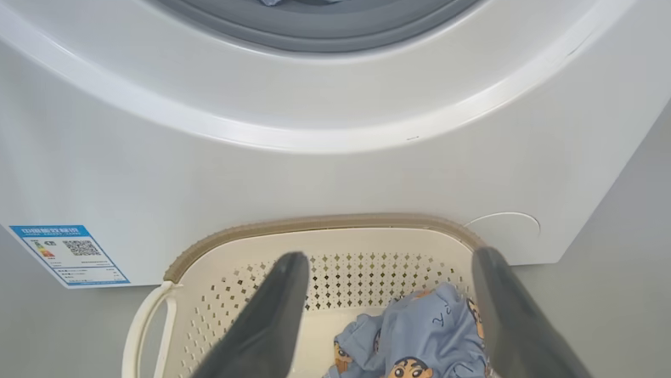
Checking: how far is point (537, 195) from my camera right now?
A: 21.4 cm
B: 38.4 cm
B
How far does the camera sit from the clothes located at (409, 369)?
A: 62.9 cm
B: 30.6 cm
B
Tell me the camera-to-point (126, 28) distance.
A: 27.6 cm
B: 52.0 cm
A
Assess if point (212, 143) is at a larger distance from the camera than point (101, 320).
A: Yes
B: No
B
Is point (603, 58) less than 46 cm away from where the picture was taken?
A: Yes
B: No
A
